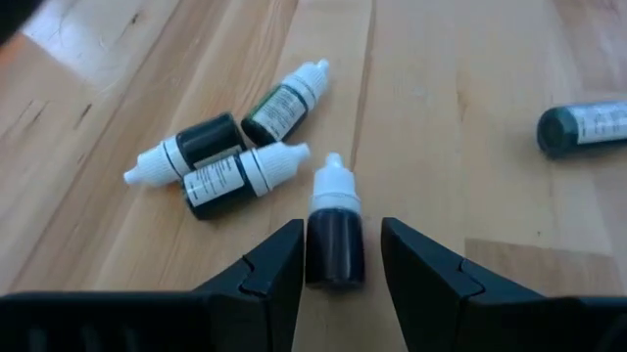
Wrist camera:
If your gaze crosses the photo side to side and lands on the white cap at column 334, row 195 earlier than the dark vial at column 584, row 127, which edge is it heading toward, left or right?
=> right
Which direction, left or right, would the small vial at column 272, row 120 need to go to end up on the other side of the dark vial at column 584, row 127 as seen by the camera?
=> right
